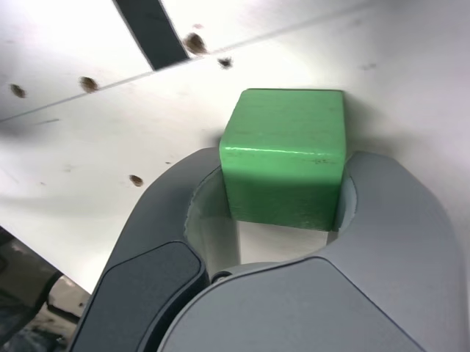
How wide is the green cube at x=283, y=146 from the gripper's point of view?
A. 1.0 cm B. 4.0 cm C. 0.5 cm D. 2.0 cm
B. 4.0 cm
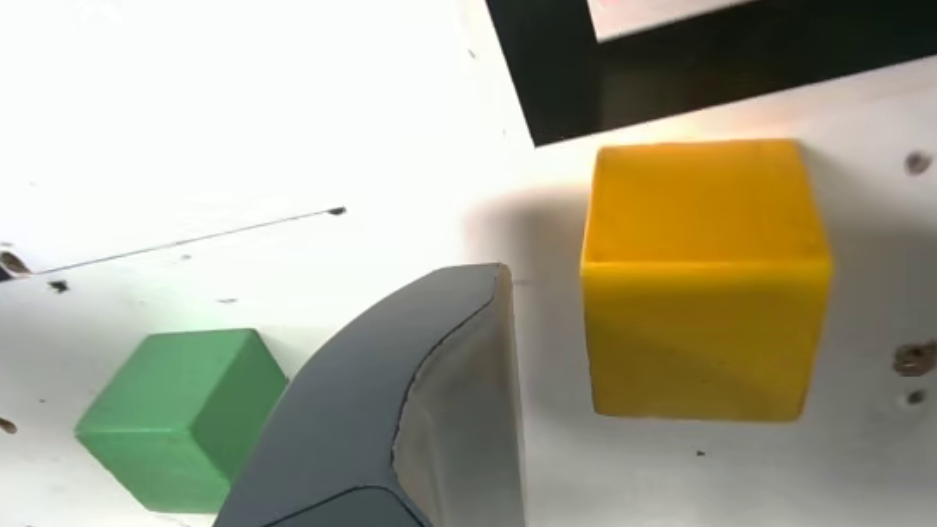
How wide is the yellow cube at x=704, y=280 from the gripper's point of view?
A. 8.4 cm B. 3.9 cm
B. 3.9 cm
